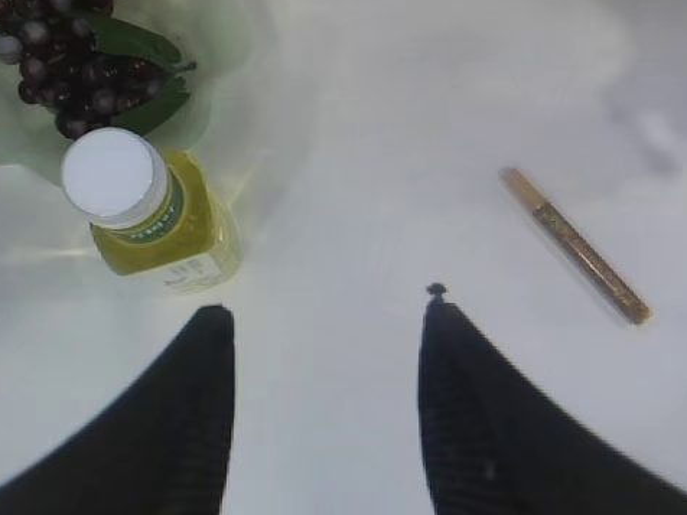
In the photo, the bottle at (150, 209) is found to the left of the gripper.
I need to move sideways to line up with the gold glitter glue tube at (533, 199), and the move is 14.6cm to the right.
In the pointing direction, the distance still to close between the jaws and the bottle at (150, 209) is 17.5cm.
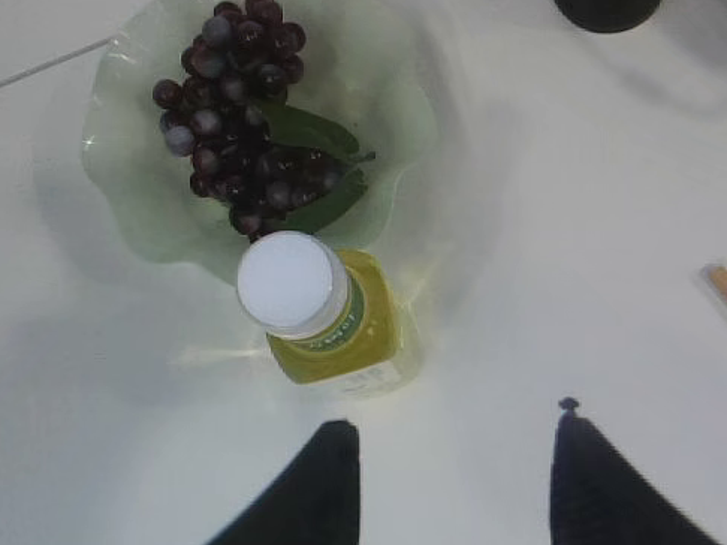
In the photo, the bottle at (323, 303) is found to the left of the gripper.
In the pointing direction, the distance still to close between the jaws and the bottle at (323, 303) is 15.6cm.
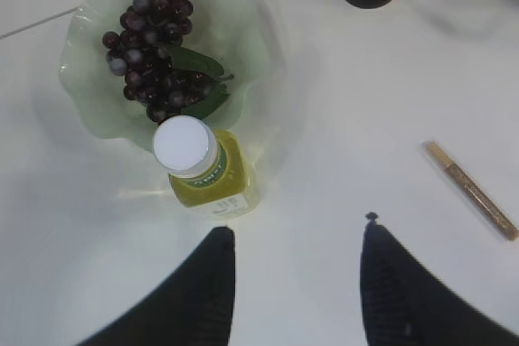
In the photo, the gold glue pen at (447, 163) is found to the right of the gripper.
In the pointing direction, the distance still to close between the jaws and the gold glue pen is 34.2cm.
